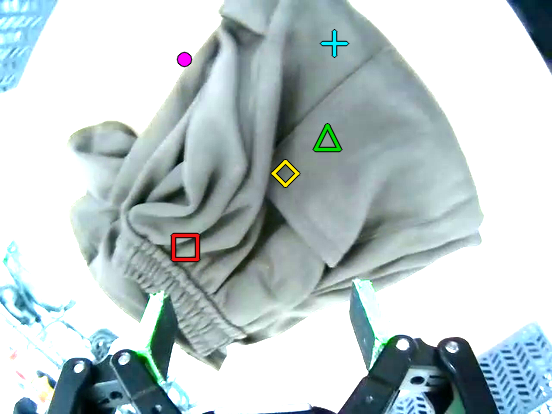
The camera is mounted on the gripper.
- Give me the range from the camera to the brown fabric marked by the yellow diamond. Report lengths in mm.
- 192 millimeters
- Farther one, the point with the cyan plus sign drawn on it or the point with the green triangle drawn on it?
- the point with the green triangle drawn on it
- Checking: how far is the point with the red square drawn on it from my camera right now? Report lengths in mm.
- 224 millimeters
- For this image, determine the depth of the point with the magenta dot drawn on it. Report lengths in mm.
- 229 millimeters
